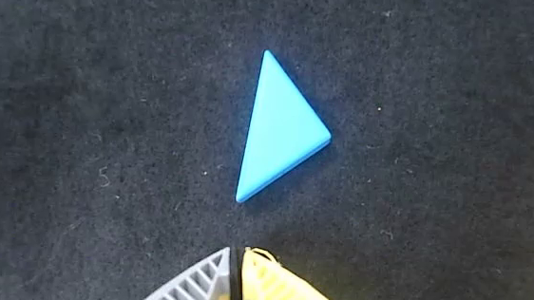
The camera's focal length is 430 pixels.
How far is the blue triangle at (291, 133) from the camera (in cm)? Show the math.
Real span ≈ 2.4 cm
Opposite edges: (249, 125), (329, 141)
Span in pixels = √((329 - 249)² + (141 - 125)²) = 82 px
Depth = focal length · real span / span in pixels = 430 · 2.4 / 82 = 12.6 cm
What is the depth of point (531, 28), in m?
0.131
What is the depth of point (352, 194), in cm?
13.2
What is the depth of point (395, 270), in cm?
12.9
